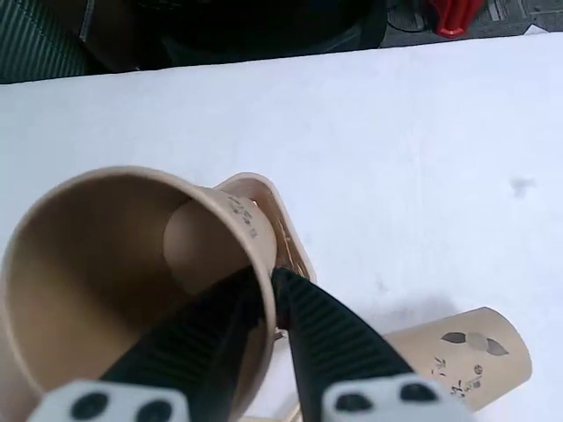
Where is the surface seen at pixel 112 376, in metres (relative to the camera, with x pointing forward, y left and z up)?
(0.083, 0.034, -0.036)

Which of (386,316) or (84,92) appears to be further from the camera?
(84,92)

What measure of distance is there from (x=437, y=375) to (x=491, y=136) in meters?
0.217

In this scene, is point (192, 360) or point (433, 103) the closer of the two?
point (192, 360)

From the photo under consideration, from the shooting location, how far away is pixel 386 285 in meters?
0.319

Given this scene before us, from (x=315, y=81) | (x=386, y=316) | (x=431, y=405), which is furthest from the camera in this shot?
(x=315, y=81)

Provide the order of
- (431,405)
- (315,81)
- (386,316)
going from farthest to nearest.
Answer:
(315,81), (386,316), (431,405)

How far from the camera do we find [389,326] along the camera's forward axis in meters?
0.309

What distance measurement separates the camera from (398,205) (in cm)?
33.9

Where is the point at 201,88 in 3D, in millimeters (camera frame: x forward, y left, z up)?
(408, 77, 119)

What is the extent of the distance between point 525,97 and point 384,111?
0.122 meters

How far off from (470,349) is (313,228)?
149mm

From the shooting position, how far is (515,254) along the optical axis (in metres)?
0.314

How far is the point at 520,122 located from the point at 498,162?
0.144 feet

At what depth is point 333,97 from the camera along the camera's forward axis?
1.254 feet

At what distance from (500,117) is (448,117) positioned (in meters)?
0.044

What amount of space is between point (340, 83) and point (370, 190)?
0.374ft

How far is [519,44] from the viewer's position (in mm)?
371

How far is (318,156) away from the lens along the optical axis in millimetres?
364

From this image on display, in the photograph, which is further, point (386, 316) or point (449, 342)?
point (386, 316)

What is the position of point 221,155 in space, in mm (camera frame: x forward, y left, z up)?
(380, 53, 48)

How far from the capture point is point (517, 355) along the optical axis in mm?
243

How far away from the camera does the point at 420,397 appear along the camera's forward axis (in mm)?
75
